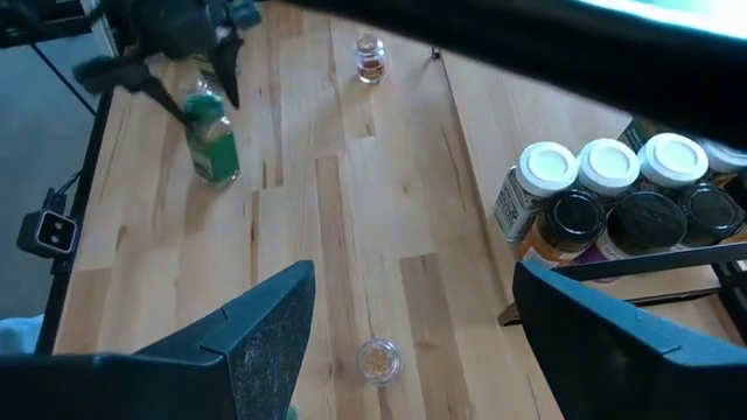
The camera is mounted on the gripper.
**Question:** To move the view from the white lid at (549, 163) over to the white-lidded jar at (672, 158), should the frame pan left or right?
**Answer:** right

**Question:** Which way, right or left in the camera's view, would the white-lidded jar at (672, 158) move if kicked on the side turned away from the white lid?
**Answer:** left

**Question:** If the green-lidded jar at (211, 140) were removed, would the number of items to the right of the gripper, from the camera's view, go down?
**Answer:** no

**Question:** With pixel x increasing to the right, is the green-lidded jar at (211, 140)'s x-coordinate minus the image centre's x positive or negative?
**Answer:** negative

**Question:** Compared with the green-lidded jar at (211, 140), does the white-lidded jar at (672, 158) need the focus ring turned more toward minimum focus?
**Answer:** yes

